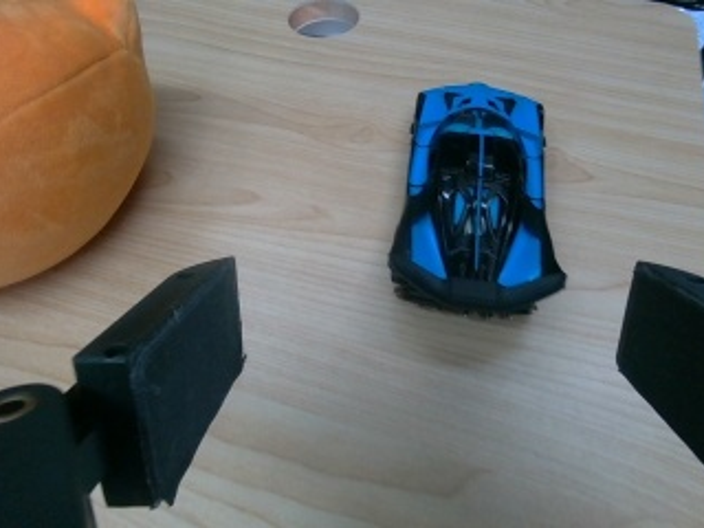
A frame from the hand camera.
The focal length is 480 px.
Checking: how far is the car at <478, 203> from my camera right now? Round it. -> It's 0.20m away.
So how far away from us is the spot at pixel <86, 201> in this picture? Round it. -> About 0.20m from the camera.
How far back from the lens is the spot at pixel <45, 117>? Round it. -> Roughly 0.17m from the viewpoint.
